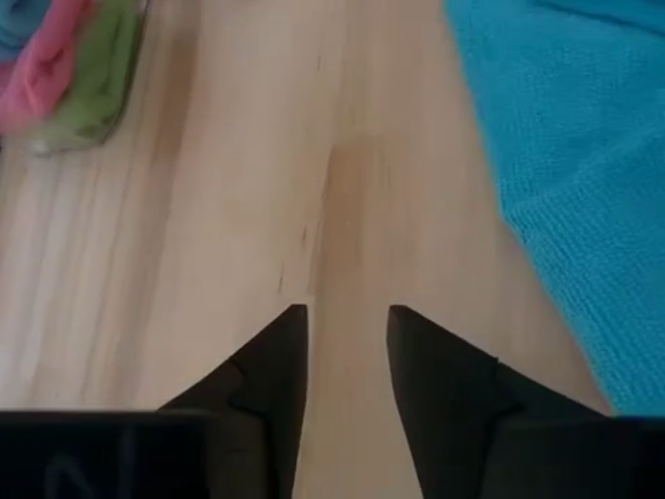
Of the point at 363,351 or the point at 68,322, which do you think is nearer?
the point at 363,351

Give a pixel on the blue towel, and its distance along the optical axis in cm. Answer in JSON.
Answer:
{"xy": [589, 182], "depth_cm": 14.3}

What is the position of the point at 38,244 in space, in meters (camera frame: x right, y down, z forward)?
(-0.234, -0.004, 0.345)

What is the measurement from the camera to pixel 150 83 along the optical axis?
31.2cm

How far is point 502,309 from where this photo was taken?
0.16 meters

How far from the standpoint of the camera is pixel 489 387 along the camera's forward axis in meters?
0.07

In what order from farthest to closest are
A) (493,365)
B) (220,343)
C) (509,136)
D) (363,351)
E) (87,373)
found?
(87,373), (220,343), (363,351), (509,136), (493,365)

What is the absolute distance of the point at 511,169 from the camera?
0.16m

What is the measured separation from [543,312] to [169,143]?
23.6 cm

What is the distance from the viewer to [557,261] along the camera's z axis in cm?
14.3

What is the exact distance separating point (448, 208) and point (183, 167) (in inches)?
6.60

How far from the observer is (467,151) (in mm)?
181

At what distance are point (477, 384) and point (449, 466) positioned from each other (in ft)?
0.05

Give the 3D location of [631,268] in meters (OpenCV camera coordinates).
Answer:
(0.086, 0.005, 0.132)

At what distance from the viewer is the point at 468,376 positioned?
70 mm

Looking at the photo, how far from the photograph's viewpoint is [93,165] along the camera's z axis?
1.073ft

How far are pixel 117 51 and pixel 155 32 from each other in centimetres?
3.1

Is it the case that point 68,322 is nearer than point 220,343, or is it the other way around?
point 220,343
